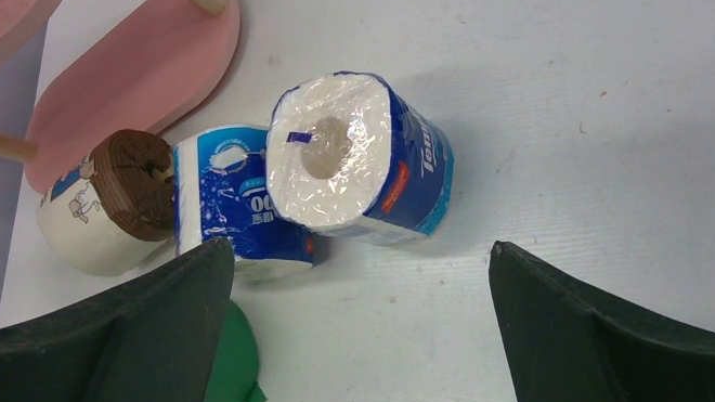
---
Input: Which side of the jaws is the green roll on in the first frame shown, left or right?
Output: left
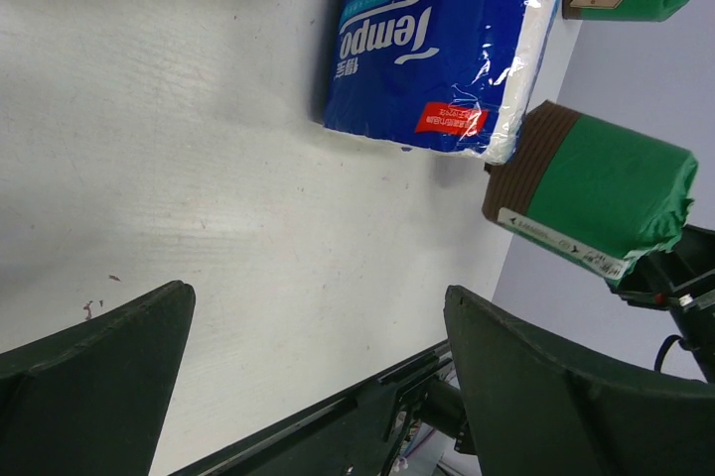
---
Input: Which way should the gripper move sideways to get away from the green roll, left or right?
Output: left
